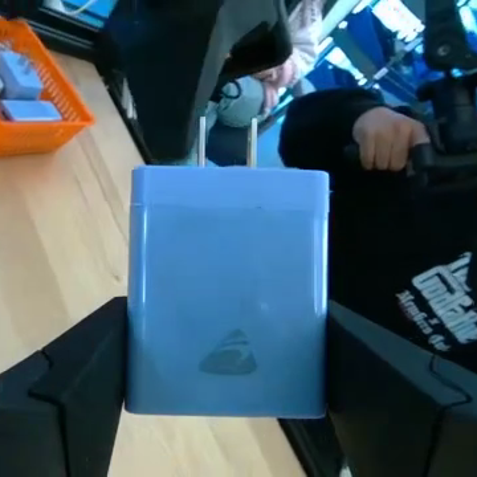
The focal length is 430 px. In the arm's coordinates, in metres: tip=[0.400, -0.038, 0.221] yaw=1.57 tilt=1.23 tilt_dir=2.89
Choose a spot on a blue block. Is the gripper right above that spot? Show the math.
Blue block: at (229, 292)
Going straight down, the gripper lands at: (219, 317)
Error right in the image: about -0.009 m (as if seen from straight overhead; perspective puts the point's pixel right of the landing spot)
Error up in the image: about -0.005 m (as if seen from straight overhead; perspective puts the point's pixel above the landing spot)
Image right, in the arm's axes = (cos(yaw), sin(yaw)) = (cos(1.57), sin(1.57)) = (0.001, 1.000)
Image up, in the arm's axes = (-sin(yaw), cos(yaw)) = (-1.000, 0.001)
Move = error right * image right + error up * image up = -0.009 * (0.001, 1.000) + (-0.005) * (-1.000, 0.001) = (0.005, -0.009) m
Target = tip + move = (0.400, -0.038) + (0.005, -0.009) = (0.405, -0.047) m
Length of the move = sqrt(0.005^2 + (-0.009)^2) = 0.010 m
Lined up (within 0.02 m)? 0.010 < 0.02, so yes
